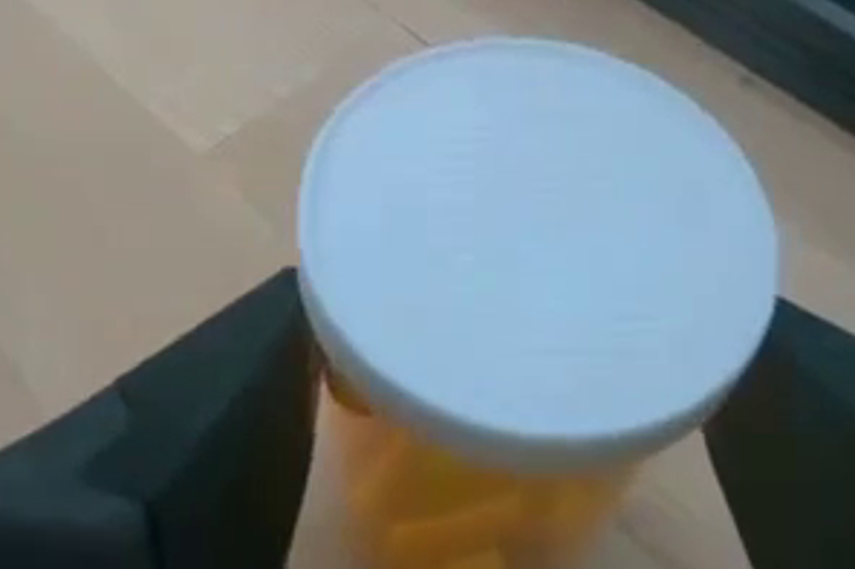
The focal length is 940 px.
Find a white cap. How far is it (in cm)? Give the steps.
Pixel: (538, 249)
Opposite edges: (301, 254), (775, 254)
Apparent size = 775 - 301 = 474 px
True size ≈ 4.3 cm
Depth = focal length · true size / apparent size = 940 · 4.3 / 474 = 8.5 cm
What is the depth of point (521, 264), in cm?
8.4
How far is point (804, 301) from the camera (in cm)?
16.2
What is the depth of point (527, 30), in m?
0.20
